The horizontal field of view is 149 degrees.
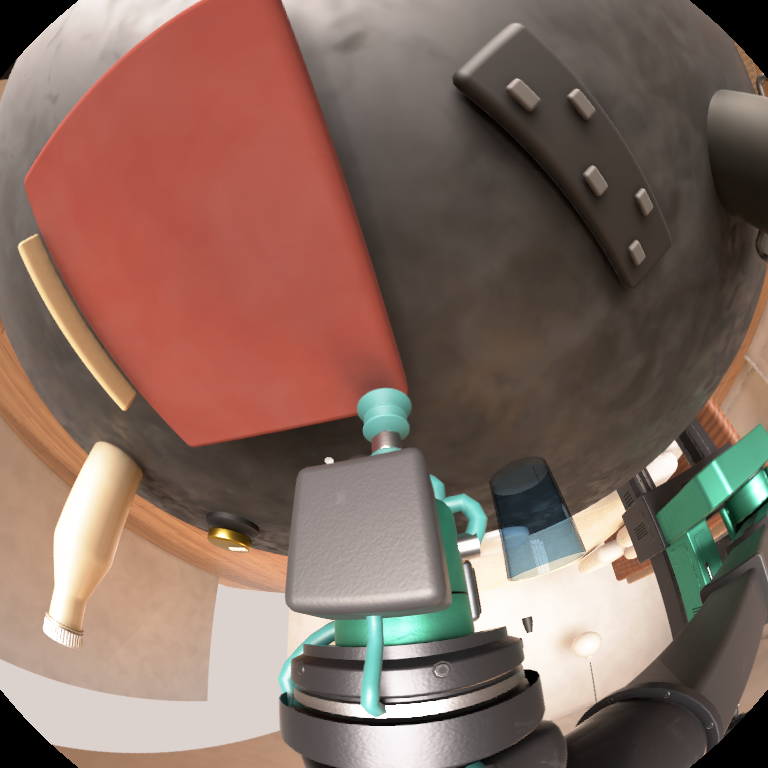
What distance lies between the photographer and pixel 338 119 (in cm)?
8.4

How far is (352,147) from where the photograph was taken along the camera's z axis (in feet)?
0.304

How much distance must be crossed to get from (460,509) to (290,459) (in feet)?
0.562

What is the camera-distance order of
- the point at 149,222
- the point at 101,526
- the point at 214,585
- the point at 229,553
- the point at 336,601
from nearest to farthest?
1. the point at 336,601
2. the point at 149,222
3. the point at 101,526
4. the point at 229,553
5. the point at 214,585

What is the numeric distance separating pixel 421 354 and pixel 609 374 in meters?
0.154

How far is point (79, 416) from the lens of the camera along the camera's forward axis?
0.613ft

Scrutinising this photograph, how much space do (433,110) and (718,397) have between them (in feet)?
12.101

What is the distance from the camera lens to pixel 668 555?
1.313 ft

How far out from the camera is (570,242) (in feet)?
0.392

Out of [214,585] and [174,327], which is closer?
[174,327]

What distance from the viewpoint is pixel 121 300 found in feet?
0.325

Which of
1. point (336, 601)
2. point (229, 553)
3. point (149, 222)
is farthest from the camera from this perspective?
point (229, 553)

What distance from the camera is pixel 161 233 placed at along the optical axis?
84mm

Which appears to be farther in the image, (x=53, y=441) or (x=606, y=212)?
(x=53, y=441)

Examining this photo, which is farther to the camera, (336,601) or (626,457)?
(626,457)

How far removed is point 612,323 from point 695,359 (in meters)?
0.162

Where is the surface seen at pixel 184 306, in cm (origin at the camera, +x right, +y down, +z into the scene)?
(-8.8, -3.4, 10.7)

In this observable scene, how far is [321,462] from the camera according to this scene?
0.230 meters

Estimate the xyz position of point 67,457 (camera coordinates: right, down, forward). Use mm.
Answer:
(-3255, 756, 1707)

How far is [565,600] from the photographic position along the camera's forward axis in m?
2.888

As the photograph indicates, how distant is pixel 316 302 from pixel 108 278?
0.353ft

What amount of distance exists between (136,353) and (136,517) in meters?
4.198

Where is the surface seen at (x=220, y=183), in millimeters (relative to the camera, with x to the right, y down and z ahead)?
(-58, -71, 77)
